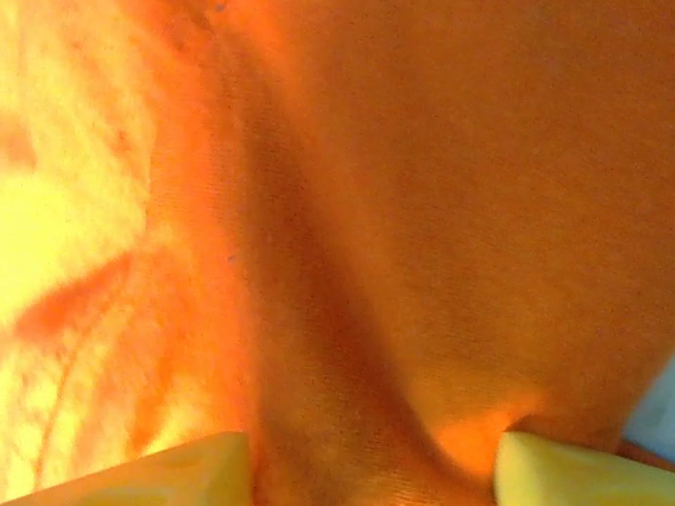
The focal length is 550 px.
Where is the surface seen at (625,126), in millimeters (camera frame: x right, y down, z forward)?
(37, -16, 68)

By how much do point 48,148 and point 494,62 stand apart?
84 millimetres

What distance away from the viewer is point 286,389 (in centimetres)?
9.6

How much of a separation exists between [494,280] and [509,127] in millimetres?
22

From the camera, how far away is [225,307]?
0.322 ft

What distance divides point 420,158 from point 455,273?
0.059 ft

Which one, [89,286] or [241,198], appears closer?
[241,198]

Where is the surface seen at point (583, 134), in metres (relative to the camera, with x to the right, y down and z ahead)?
(0.032, -0.016, 0.070)

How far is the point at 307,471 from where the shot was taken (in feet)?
0.321

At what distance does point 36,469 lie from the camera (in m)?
0.132

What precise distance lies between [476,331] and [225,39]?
60 mm

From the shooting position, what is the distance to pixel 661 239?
7.0 cm

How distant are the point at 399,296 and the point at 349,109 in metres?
0.030

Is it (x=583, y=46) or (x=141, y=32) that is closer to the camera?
(x=583, y=46)

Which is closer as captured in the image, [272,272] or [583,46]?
[583,46]

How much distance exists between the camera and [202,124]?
9.2cm

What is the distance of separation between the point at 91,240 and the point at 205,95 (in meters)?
0.039

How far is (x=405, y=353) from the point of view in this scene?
3.46 inches

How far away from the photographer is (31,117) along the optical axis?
0.348 feet

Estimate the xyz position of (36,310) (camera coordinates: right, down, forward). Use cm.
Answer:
(-6.5, 1.2, 12.1)

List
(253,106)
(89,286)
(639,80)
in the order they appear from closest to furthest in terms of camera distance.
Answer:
1. (639,80)
2. (253,106)
3. (89,286)

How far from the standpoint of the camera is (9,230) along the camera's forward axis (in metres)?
0.117

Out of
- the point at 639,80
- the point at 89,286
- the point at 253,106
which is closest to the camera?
the point at 639,80
